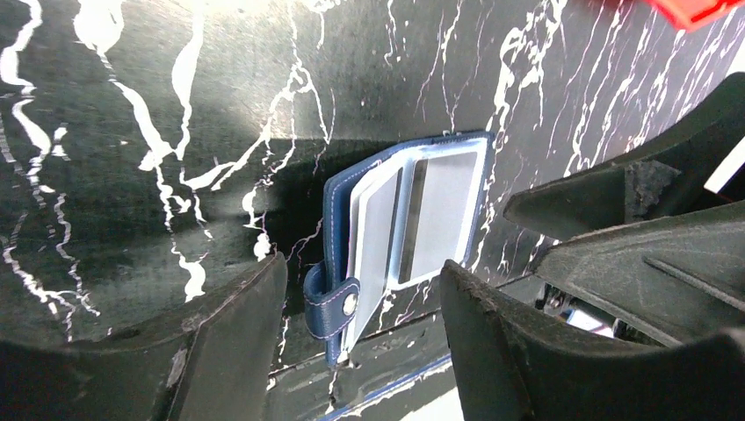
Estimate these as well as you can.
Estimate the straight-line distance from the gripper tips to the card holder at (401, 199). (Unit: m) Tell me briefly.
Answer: Something like 0.076 metres.
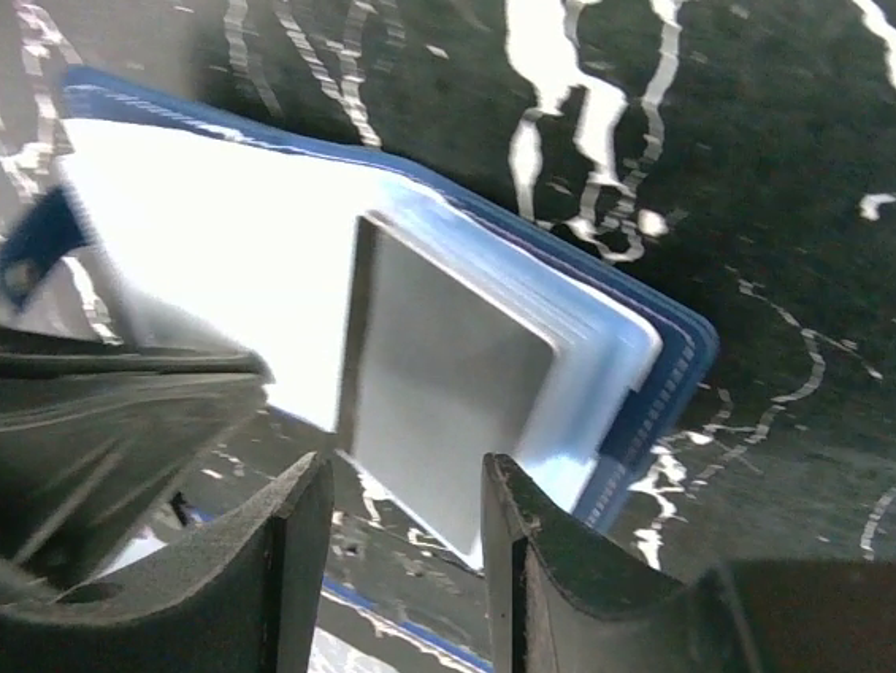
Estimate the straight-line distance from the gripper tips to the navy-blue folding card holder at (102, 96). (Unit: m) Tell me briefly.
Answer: Something like 0.119 metres.
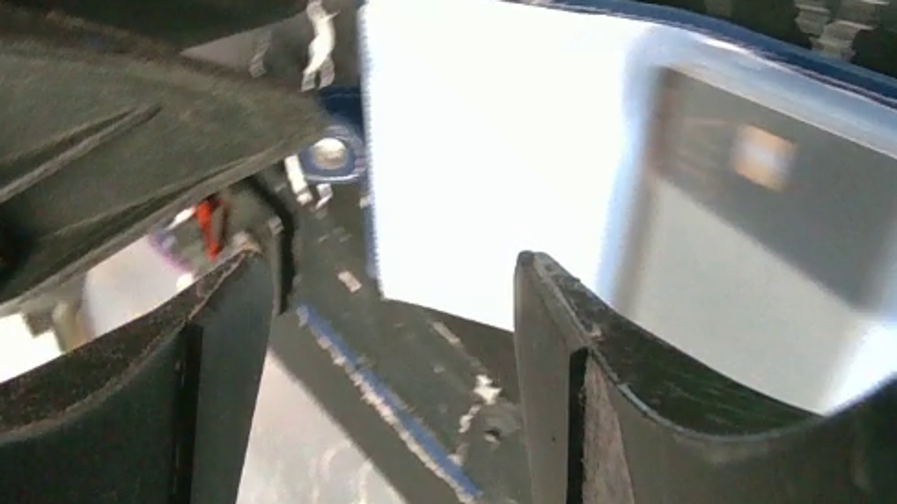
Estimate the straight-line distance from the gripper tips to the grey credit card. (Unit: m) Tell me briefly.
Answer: Something like 0.082 metres.
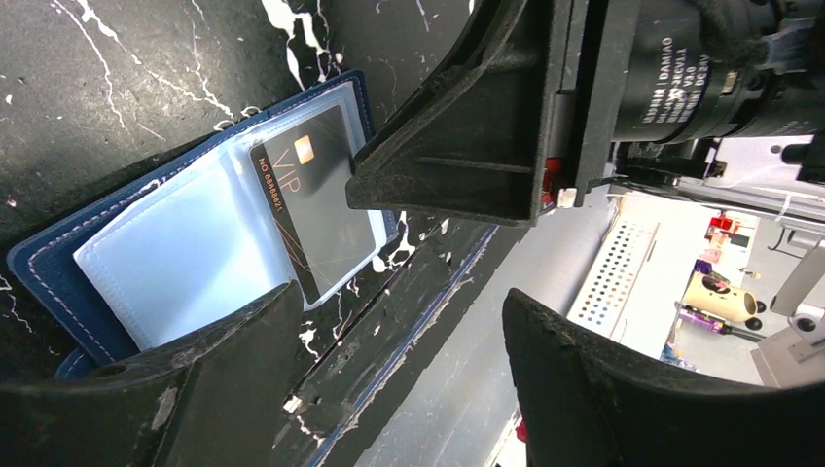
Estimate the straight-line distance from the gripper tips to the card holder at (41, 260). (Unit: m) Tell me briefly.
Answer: Something like 0.111 metres.
